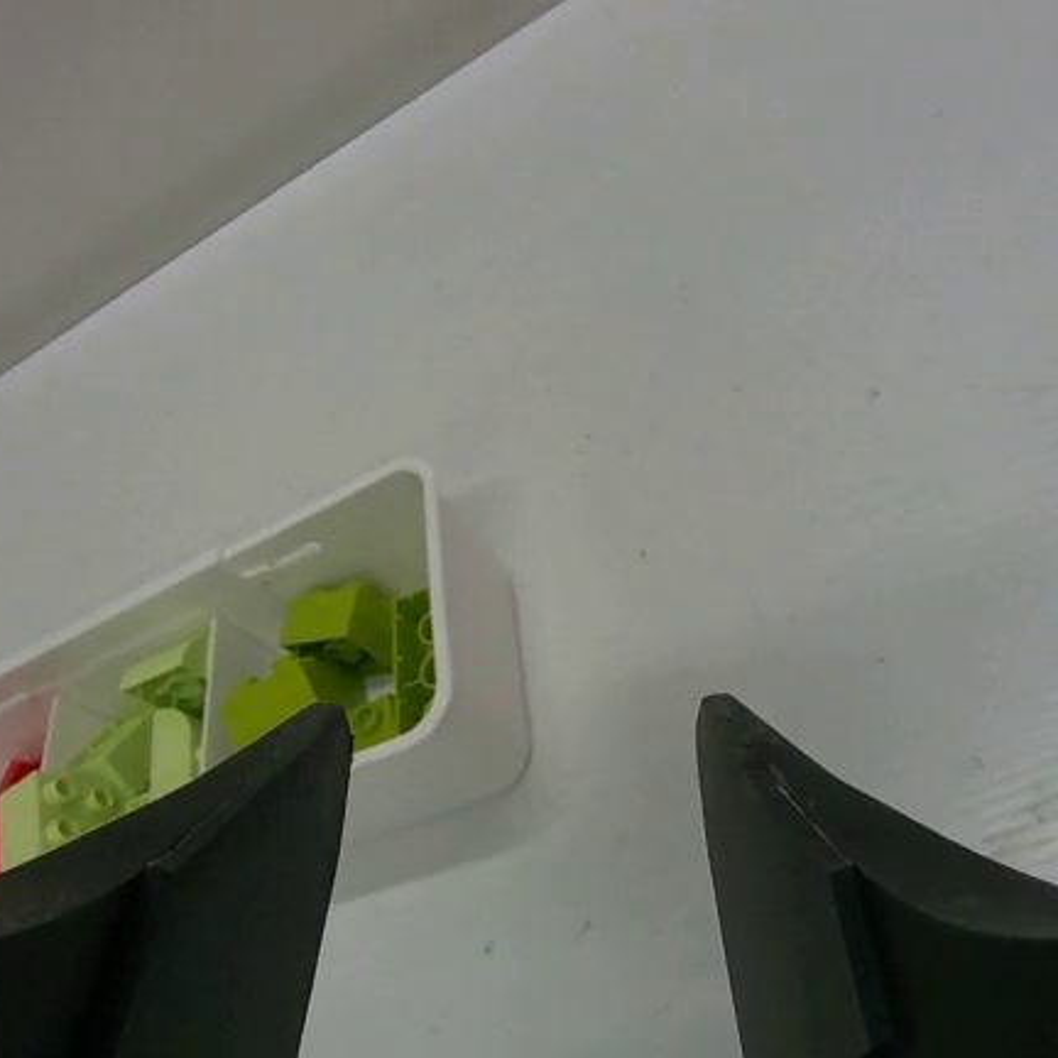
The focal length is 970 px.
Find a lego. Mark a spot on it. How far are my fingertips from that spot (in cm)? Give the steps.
Where the fingertips would meet: at (521, 720), depth ≈ 14.9 cm
Lego: at (341, 625), depth ≈ 32.6 cm
Forward = object depth - fingertip depth = 32.6 - 14.9 = 17.7 cm
Right of the fingertips ≈ -6.7 cm
Down from the fingertips ≈ -0.9 cm
Straight-line distance = sqrt(forward^2 + right^2 + down^2) = sqrt(17.7^2 + (-6.7)^2 + (-0.9)^2) = 18.9 cm
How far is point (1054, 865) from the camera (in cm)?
22.0
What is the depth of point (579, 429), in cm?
35.7
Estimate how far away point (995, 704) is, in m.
0.242
